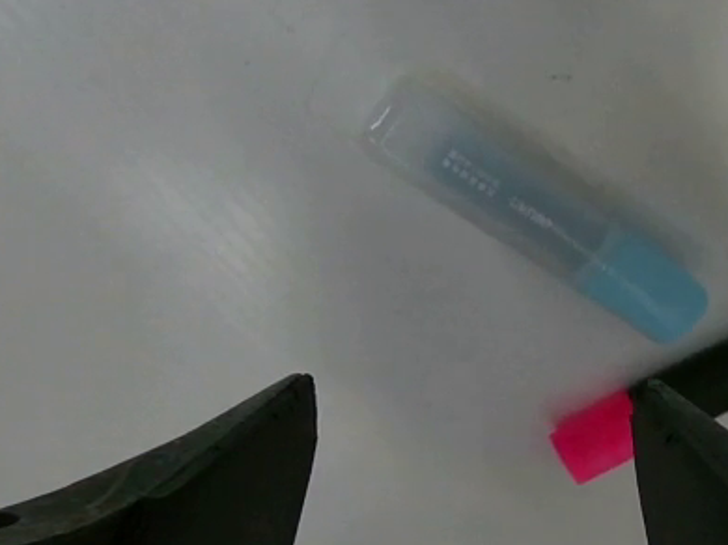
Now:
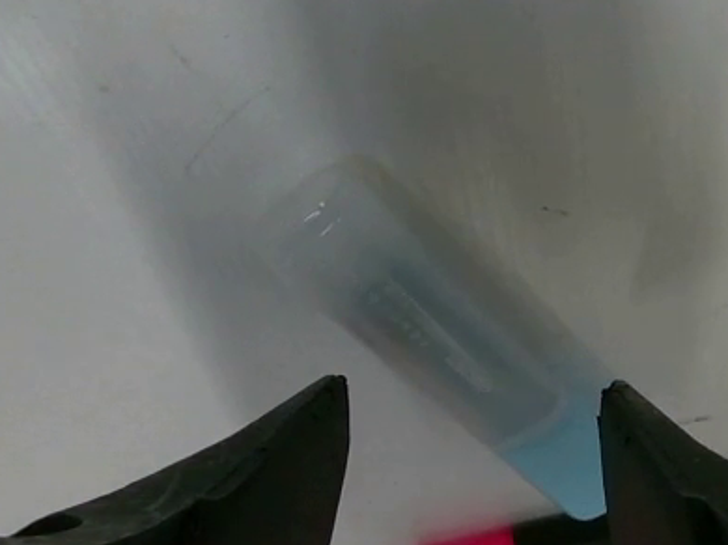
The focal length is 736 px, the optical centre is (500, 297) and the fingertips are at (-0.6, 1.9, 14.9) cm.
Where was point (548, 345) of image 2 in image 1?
[597, 196]
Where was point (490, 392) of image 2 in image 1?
[551, 228]
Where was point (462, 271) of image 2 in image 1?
[502, 134]
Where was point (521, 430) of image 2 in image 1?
[587, 256]
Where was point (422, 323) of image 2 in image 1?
[485, 178]
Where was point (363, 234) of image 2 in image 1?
[423, 120]
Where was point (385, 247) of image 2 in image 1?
[442, 128]
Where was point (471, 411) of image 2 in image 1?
[543, 249]
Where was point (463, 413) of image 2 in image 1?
[538, 253]
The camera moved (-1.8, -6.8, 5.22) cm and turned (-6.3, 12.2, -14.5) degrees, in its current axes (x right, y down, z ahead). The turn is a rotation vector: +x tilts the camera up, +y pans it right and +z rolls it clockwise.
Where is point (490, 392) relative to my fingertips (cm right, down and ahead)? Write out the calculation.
In image 1: (551, 228)
Lens distortion: small
With the camera's turn undone = (551, 228) rotated by (6.3, -12.2, 14.5) degrees = (421, 141)
Disparity in y = 141 - 392 = -251 px
Pixels from centre = 141 - 297 = -156 px
Depth = (focal length · move down - pixels from centre · move ahead) / disparity = (736 · (-6.8) - (-156) · 5.22) / (-251) = (-5004.8 - (-814.32)) / (-251) = -4190.48 / (-251) = 16.7 cm
Right of the camera = (x - centre x) · depth / focal length = (490 - 500) · 16.7 / 736 = -0.2 cm
Down from the camera = (y - centre y) · depth / focal length = (392 - 297) · 16.7 / 736 = 2.2 cm
From the fingertips = (right, down, depth) - fingertips = (-0.2, 2.2, 16.7) - (-0.6, 1.9, 14.9) = (0.4, 0.3, 1.8) cm
If I closed now, would that point be between the fingertips? maybe
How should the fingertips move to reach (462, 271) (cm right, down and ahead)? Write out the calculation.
In image 1: (502, 134)
Lens distortion: small
With the camera's turn undone = (502, 134) rotated by (6.3, -12.2, 14.5) degrees = (396, 29)
Disparity in y = 29 - 271 = -242 px
Pixels from centre = 29 - 297 = -268 px
Depth = (focal length · move down - pixels from centre · move ahead) / disparity = (736 · (-6.8) - (-268) · 5.22) / (-242) = (-5004.8 - (-1398.96)) / (-242) = -3605.84 / (-242) = 14.9 cm
Right of the camera = (x - centre x) · depth / focal length = (462 - 500) · 14.9 / 736 = -0.8 cm
Down from the camera = (y - centre y) · depth / focal length = (271 - 297) · 14.9 / 736 = -0.5 cm
From the fingertips = (right, down, depth) - fingertips = (-0.8, -0.5, 14.9) - (-0.6, 1.9, 14.9) = (-0.2, -2.4, 0.0) cm
If I closed now, would that point be between the fingertips? no
